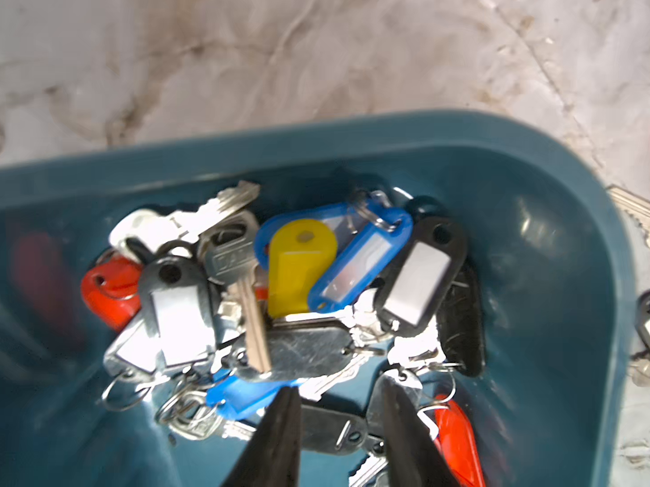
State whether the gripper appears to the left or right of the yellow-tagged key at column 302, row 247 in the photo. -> right
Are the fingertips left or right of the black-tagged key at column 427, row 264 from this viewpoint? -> left
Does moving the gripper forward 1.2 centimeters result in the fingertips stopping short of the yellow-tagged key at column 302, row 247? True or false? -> true
